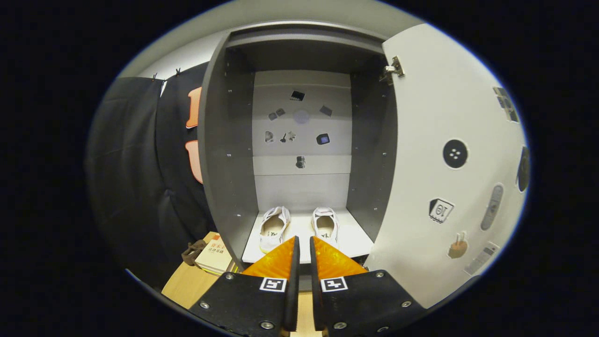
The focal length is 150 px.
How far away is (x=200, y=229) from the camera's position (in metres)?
0.783

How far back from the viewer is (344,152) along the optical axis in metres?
0.530

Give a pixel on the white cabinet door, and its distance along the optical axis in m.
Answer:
[430,140], 0.155 m

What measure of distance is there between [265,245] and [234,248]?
0.239 feet

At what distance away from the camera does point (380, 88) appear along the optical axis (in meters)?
0.272

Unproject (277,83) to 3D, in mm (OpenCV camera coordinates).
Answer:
(-95, -374, 448)

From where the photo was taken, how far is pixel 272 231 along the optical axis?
0.341 meters

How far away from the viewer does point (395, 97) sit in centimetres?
21.9

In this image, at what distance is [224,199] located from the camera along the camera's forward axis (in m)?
0.272

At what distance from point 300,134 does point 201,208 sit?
76.2 cm

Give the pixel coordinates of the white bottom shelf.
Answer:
[299, 234]

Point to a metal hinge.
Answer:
[392,70]

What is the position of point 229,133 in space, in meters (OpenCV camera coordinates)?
(-0.161, -0.103, 0.294)

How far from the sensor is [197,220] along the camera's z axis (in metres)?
0.777

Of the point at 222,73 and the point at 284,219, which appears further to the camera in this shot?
the point at 284,219

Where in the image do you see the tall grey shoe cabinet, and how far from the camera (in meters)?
(224, 154), 0.277 meters

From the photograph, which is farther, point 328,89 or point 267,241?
point 328,89

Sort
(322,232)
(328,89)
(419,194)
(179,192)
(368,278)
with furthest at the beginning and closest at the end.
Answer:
(179,192) → (328,89) → (322,232) → (419,194) → (368,278)

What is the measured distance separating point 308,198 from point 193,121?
74.3 centimetres

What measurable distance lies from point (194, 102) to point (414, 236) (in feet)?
3.439

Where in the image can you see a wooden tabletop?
(187, 285)

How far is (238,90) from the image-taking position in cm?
30.5
